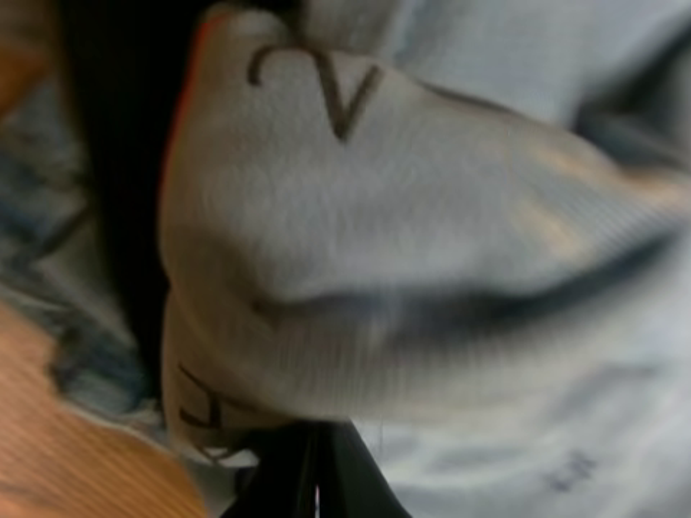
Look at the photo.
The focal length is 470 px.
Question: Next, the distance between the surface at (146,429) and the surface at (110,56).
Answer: 0.113 m

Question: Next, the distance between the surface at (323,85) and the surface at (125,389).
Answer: 0.104 m

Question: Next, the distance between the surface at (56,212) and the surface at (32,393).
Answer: 0.075 m

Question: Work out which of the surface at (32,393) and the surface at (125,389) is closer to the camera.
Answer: The surface at (125,389)

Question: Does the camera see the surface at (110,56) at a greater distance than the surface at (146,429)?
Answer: Nope

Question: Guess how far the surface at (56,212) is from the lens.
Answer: 0.126 m

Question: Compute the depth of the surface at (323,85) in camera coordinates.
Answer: 0.111 m

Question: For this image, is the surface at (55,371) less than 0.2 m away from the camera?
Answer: Yep

